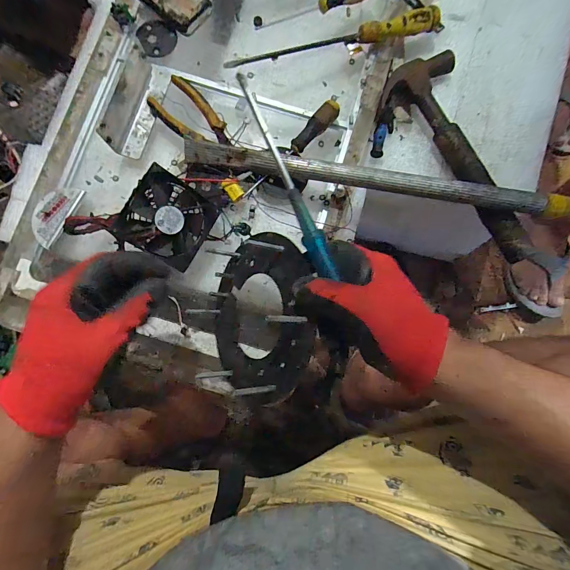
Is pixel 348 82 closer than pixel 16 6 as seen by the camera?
Yes

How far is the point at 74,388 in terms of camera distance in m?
0.238

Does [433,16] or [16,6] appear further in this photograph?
[16,6]

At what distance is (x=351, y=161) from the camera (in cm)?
45.1

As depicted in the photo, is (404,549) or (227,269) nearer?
(404,549)

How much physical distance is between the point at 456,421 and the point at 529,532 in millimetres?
95

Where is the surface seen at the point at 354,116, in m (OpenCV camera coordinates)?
(0.097, -0.234, 0.459)

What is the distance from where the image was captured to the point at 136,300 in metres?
0.265

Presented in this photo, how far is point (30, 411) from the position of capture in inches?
8.95

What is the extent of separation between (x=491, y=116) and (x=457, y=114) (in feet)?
0.143

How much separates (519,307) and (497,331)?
0.214 feet

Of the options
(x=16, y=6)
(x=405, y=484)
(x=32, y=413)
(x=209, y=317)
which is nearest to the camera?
(x=32, y=413)

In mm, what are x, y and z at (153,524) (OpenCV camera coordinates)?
(-126, 230, 317)

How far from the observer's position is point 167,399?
67.3 centimetres

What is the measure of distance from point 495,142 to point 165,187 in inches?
17.07

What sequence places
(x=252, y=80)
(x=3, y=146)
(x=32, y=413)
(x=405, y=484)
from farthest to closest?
(x=3, y=146) → (x=252, y=80) → (x=405, y=484) → (x=32, y=413)

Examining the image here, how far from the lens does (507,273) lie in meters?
0.705

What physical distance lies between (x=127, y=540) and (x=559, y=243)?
83.3cm

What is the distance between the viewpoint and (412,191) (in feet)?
1.280

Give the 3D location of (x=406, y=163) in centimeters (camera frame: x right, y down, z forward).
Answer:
(17.0, -17.0, 46.3)

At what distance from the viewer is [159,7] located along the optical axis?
1.467 ft

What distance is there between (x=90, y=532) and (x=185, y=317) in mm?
225

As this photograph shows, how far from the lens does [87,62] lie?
461mm
